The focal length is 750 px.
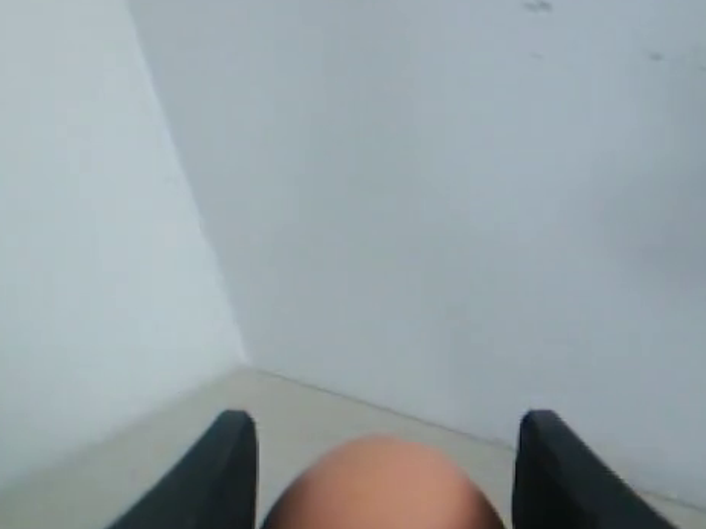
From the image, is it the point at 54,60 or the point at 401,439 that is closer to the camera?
the point at 401,439

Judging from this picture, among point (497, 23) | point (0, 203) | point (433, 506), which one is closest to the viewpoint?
point (433, 506)

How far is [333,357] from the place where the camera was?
2.438ft

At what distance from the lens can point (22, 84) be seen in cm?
74.6

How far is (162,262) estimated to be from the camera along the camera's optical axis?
33.16 inches

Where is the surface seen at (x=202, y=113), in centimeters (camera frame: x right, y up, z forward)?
(-14.8, 14.9, 75.3)

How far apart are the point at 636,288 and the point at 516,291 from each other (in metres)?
0.096

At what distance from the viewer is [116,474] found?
717 millimetres

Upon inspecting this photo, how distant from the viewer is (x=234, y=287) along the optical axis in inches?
33.43

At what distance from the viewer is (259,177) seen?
0.717 metres

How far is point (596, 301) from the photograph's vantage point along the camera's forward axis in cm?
45.8

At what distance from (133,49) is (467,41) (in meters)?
0.462

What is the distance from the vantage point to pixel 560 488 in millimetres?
90

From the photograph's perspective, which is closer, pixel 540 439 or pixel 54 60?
pixel 540 439

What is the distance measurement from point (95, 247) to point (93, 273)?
0.027 meters

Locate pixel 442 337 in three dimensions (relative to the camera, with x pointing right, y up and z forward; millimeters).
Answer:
(72, -58, 595)

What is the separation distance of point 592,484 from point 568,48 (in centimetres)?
36.2

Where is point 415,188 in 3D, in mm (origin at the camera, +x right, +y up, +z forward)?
(46, 56, 552)

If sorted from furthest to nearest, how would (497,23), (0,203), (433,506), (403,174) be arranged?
1. (0,203)
2. (403,174)
3. (497,23)
4. (433,506)

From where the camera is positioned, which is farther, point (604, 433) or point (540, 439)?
point (604, 433)

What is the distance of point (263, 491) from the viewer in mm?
614

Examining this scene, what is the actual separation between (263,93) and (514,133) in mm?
274

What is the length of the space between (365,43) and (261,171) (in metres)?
0.209
